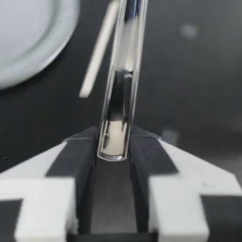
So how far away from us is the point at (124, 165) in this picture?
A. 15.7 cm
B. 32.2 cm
B

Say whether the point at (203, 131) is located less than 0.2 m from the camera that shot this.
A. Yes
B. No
B

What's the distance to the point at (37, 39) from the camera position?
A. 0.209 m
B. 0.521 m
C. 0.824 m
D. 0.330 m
D

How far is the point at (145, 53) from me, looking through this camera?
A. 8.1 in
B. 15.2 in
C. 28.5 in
B

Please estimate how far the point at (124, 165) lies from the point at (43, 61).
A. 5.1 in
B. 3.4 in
A

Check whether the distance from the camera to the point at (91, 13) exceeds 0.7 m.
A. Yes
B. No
B

